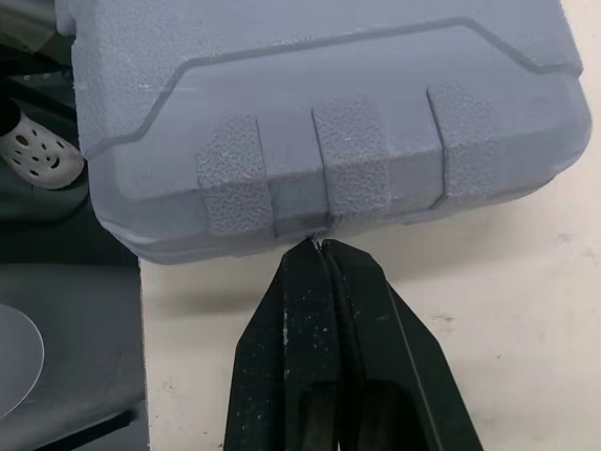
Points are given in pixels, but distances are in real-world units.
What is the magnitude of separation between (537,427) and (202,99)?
0.403 feet

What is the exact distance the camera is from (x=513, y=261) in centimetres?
12.2

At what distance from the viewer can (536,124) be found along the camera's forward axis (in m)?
0.09

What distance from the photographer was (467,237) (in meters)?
0.12

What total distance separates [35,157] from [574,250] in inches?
29.93

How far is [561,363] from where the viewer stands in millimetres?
118

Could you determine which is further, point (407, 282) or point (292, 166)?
point (407, 282)

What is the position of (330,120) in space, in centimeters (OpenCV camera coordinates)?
(0.6, -2.1, 8.1)

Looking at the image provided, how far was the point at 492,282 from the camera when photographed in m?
0.12

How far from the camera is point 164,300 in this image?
11.8 centimetres

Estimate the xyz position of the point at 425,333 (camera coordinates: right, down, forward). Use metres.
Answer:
(0.020, 0.017, 0.066)

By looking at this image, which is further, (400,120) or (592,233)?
(592,233)

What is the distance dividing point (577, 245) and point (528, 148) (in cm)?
5.6

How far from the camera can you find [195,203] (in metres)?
0.08

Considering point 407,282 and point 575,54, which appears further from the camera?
point 407,282

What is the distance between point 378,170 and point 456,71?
27mm

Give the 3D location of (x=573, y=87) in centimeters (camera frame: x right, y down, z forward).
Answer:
(5.9, -3.0, 8.8)

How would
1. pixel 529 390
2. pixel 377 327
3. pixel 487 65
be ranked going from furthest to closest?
1. pixel 529 390
2. pixel 487 65
3. pixel 377 327

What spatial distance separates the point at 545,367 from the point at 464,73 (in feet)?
0.29

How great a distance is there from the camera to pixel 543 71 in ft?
0.28

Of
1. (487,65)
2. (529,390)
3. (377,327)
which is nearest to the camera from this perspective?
(377,327)

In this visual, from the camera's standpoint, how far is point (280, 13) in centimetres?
8.4

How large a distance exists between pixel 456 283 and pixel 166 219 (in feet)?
0.28
